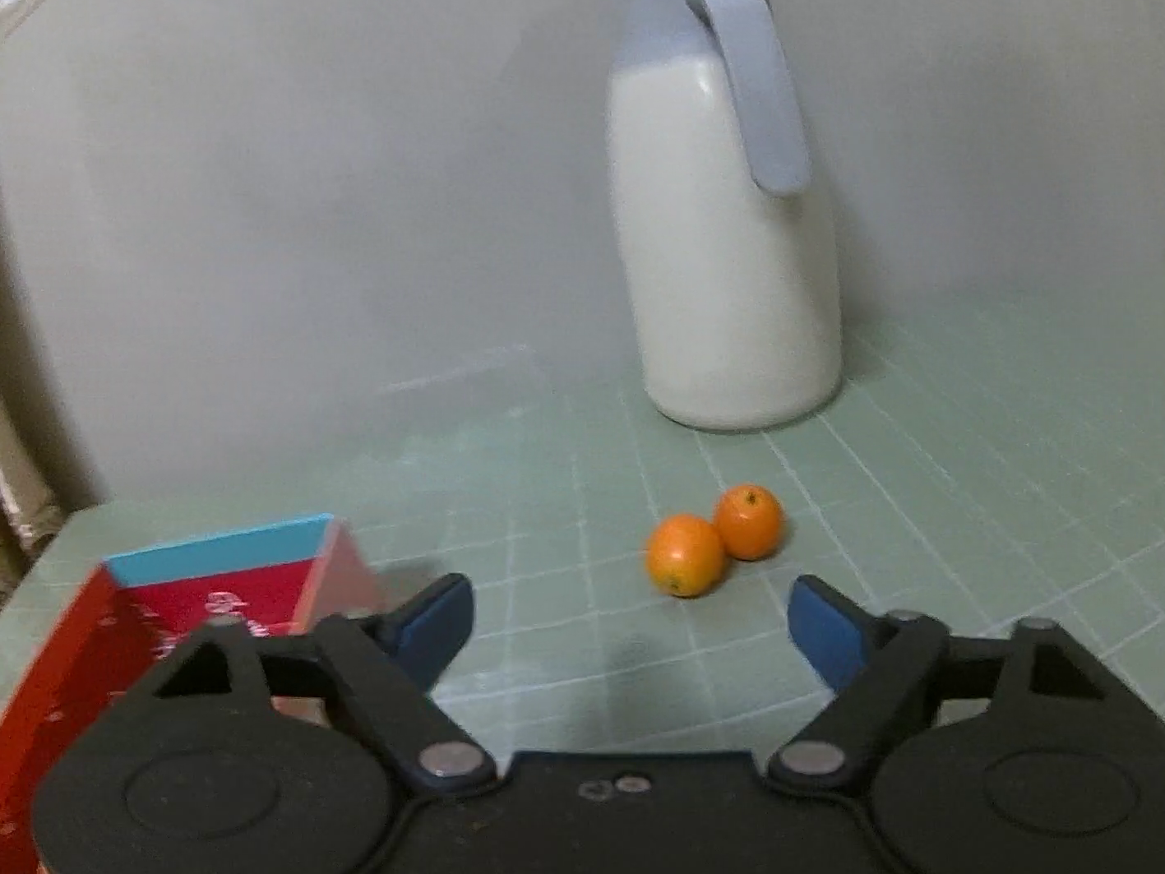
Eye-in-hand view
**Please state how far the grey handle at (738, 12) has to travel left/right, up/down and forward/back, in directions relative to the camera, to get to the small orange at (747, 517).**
0.0 centimeters to the right, 21.8 centimeters down, 2.4 centimeters forward

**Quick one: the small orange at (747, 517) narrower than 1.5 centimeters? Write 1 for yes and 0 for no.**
0

